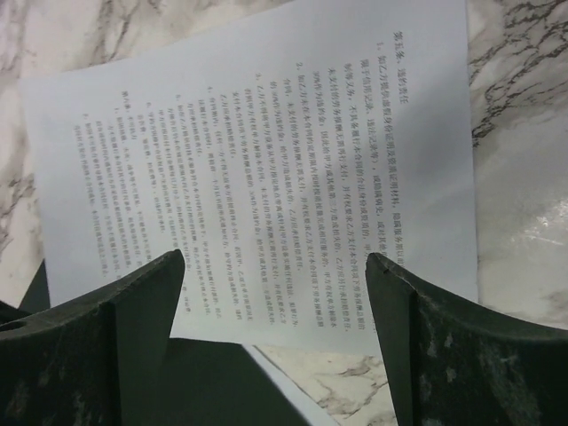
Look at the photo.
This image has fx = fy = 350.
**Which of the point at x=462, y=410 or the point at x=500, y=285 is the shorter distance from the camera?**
the point at x=462, y=410

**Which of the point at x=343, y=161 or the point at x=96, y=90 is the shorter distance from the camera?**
the point at x=343, y=161

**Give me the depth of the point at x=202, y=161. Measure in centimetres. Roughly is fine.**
~23 centimeters

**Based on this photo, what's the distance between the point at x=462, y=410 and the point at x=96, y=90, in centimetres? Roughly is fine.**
~29 centimeters

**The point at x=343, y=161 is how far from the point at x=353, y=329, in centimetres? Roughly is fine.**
~10 centimeters

